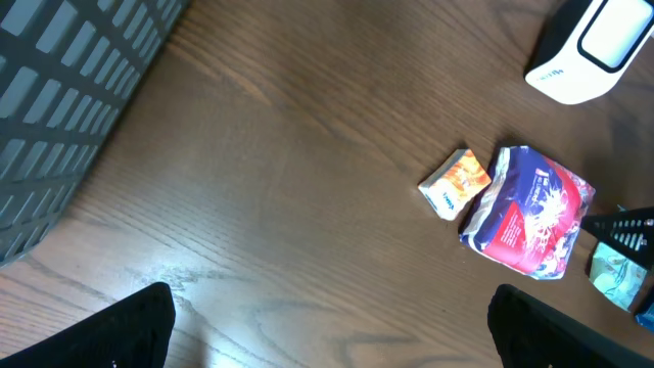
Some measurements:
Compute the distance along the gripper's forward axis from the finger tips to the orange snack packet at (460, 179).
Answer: 10.9 inches in the pointing direction.
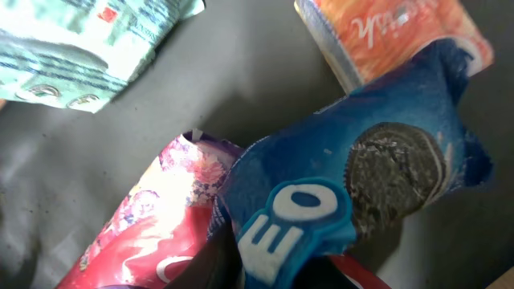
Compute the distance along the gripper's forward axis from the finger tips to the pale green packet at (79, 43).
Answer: 1.2 inches in the pointing direction.
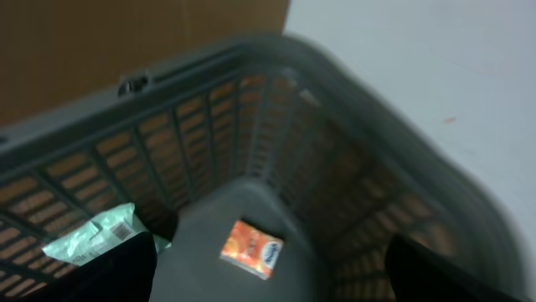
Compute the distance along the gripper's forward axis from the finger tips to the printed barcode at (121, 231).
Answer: 5.8 inches in the pointing direction.
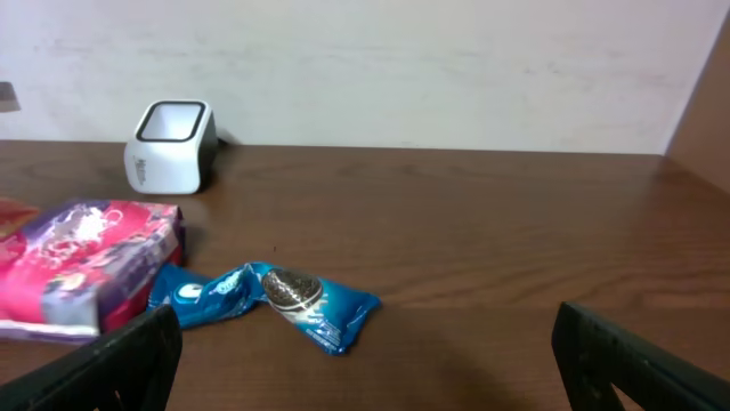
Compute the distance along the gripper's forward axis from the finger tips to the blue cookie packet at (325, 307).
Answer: 5.5 inches in the pointing direction.
